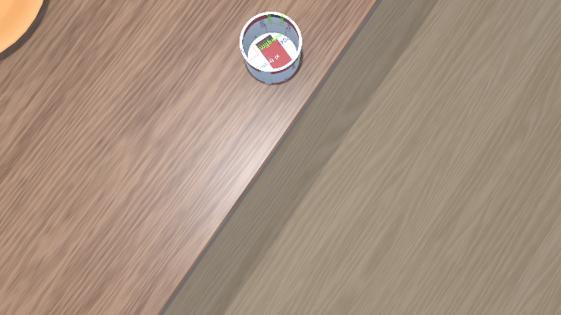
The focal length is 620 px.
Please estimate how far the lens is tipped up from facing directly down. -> 7°
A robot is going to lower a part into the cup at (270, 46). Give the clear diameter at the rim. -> 1.8 in
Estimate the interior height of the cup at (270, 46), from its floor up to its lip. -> 1.7 in
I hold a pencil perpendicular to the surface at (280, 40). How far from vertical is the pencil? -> 0°
